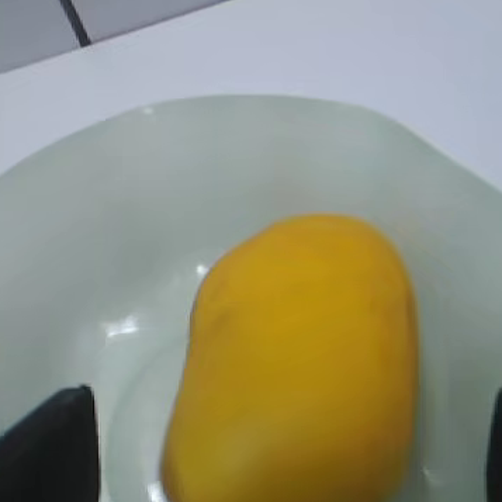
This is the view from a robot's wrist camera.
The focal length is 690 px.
<question>Tell the distance of the fingers tips to the mango @ (295, 378). [centimeters] Don't use digits.</question>
<answer>six centimetres</answer>
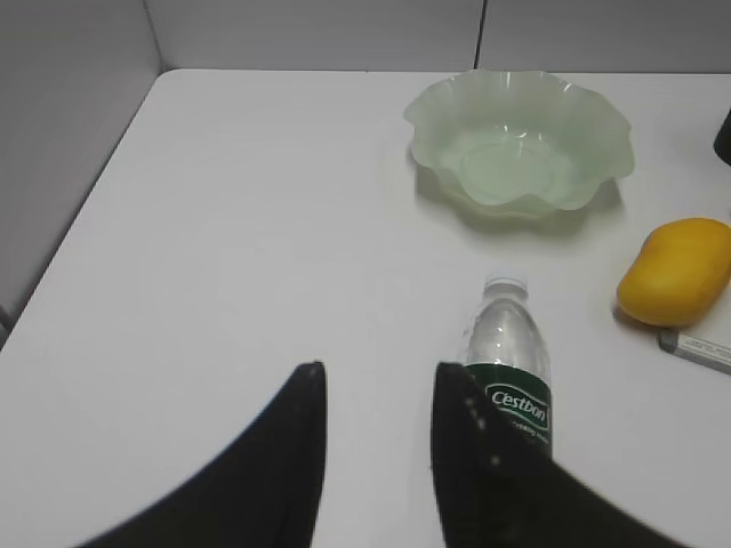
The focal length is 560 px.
<question>Tell the distance of the fingers tips to the mango @ (676, 273). [centimeters] Don't use digits.</question>
<answer>thirty-six centimetres</answer>
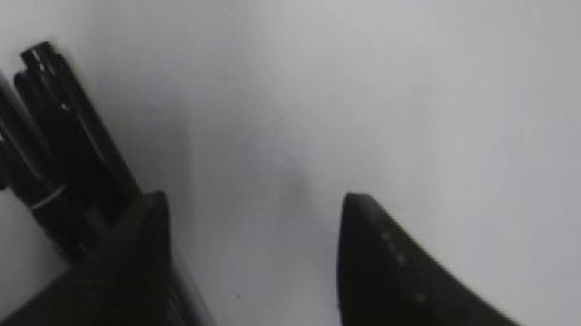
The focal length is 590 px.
<question>Tell the distance of the fingers tips to the pens @ (61, 129). [centimeters] Don't use digits.</question>
<answer>six centimetres</answer>
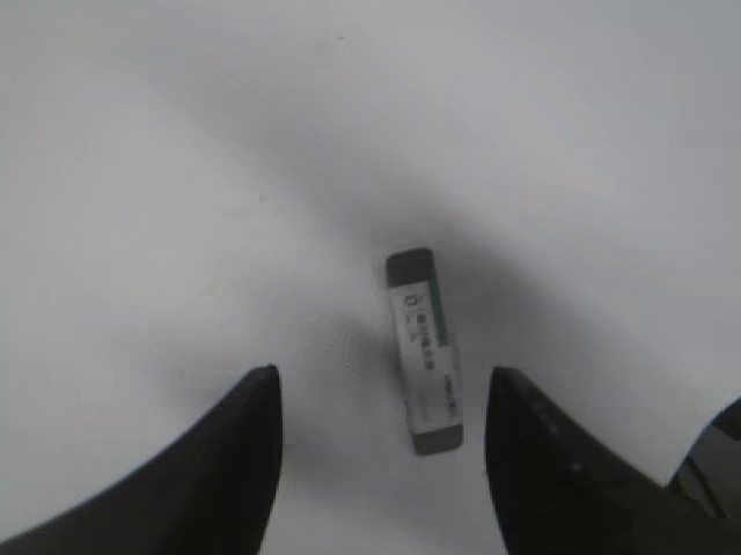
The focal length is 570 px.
<question>Tell the distance of the fingers tips to the eraser @ (425, 353). [centimeters] Don't use digits.</question>
<answer>six centimetres</answer>
